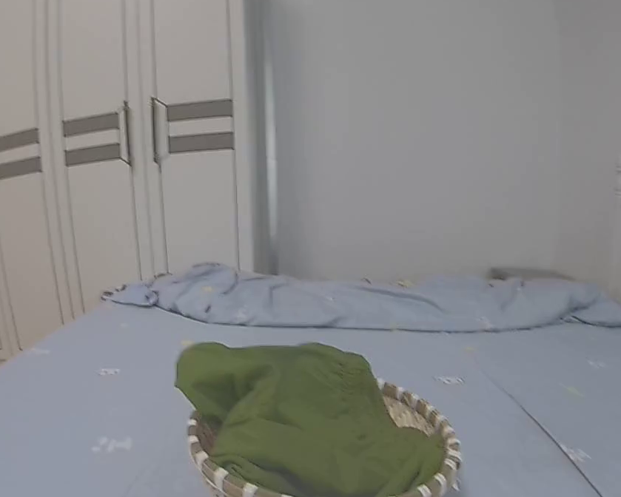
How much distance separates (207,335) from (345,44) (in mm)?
1666

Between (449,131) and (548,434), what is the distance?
1745mm

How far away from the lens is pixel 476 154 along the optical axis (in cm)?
198.4

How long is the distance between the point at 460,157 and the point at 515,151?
0.326m

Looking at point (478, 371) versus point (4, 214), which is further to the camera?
point (4, 214)

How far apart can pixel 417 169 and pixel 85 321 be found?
5.478 feet

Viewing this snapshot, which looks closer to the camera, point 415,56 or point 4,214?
point 4,214

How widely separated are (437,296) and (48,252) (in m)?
1.497

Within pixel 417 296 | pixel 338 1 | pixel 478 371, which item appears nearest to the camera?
pixel 478 371

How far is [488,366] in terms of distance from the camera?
2.348ft

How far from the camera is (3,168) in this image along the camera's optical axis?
4.358ft

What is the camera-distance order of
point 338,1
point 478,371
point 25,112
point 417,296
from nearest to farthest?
point 478,371 → point 417,296 → point 25,112 → point 338,1

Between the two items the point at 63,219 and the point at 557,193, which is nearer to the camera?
the point at 63,219

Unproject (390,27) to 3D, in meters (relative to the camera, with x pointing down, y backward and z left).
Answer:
(-1.119, -1.896, -0.428)

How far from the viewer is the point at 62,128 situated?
1.334 m

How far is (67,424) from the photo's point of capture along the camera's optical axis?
421mm

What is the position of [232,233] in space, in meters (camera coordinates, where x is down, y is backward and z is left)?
(-0.062, -1.439, 0.288)

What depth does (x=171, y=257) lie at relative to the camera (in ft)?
4.721

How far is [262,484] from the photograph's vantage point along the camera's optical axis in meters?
0.258

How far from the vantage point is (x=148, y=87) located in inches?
52.99

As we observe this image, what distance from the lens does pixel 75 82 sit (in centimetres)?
131.3

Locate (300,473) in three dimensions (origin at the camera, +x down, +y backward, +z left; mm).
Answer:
(184, -282, 2)

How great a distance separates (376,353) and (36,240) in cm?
145.8
